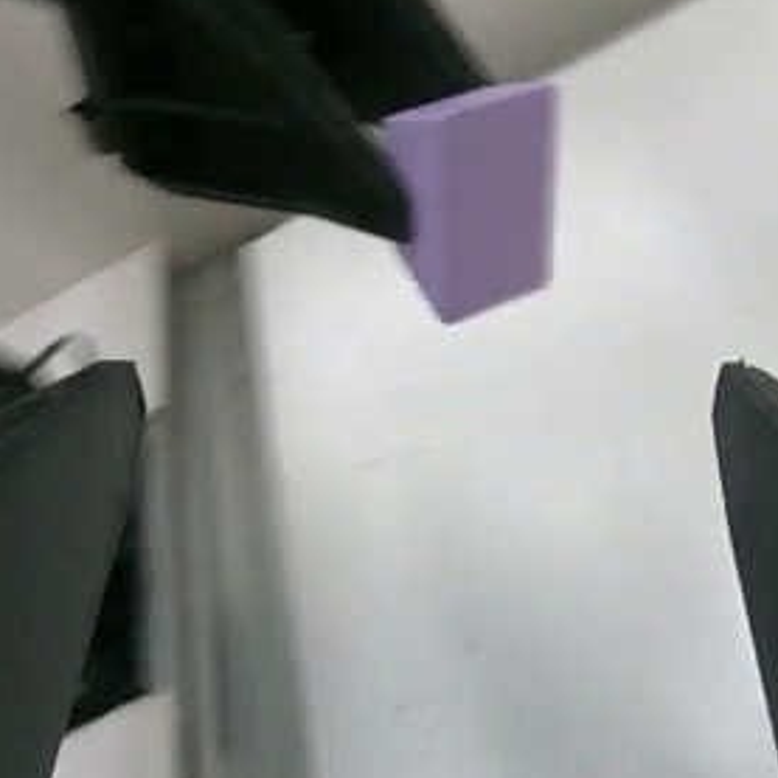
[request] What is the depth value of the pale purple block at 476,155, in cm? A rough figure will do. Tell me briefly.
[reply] Measured from the camera, the pale purple block at 476,155 is 23 centimeters away.
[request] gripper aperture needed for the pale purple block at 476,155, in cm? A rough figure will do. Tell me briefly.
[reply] The true width of the pale purple block at 476,155 is 3 centimeters.
